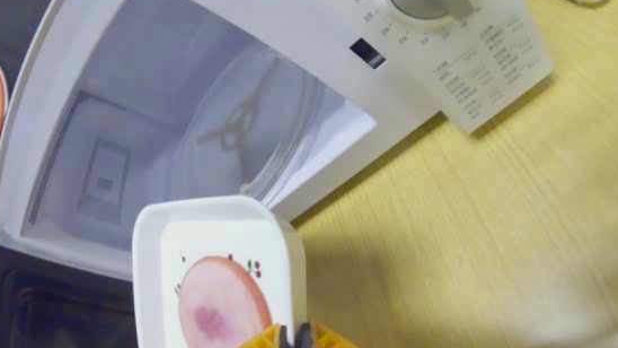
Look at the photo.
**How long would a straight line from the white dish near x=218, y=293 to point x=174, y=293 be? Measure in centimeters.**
5.5

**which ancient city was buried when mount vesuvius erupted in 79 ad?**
pompeii was buried by the eruption of mount vesuvius.

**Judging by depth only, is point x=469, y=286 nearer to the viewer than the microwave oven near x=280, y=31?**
No.

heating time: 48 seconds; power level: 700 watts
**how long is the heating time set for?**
48 seconds

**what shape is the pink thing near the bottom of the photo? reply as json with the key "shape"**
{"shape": "oval"}

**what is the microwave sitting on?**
the microwave is sitting on a pale wood surface.

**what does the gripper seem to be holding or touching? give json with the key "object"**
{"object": "white dish"}

